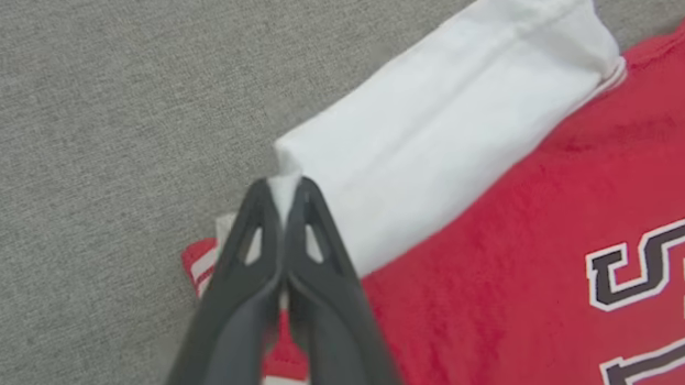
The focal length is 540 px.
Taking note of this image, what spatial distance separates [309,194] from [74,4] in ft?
0.599

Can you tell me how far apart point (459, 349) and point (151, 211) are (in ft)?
0.402

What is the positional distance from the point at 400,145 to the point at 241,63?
0.115m

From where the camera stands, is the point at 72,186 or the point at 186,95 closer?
the point at 72,186

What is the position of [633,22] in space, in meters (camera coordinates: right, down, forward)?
(0.139, -0.082, 0.270)

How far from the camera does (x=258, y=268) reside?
8.0 cm

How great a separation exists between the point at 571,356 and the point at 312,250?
16.1 cm

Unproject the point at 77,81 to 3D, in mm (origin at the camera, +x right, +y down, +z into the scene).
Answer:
(-107, -45, 203)

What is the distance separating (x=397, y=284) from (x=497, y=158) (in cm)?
7.6

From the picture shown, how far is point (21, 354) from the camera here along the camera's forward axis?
17.0 cm

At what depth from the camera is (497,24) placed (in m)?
0.145

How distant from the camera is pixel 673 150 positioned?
250 millimetres

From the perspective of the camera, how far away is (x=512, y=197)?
225mm

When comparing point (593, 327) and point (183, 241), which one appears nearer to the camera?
point (183, 241)

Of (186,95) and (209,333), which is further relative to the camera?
(186,95)

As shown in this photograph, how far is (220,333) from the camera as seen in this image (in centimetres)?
7.0

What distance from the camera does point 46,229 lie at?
183 mm

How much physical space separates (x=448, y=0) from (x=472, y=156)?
0.140 m

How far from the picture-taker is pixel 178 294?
18.7 centimetres

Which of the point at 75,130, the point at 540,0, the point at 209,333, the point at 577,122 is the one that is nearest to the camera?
the point at 209,333

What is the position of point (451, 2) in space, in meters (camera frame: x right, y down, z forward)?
(0.050, -0.088, 0.251)

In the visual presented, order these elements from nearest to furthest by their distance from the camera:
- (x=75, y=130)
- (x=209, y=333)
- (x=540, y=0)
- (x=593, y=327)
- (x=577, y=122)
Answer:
(x=209, y=333), (x=540, y=0), (x=75, y=130), (x=593, y=327), (x=577, y=122)

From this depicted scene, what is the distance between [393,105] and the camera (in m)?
0.129
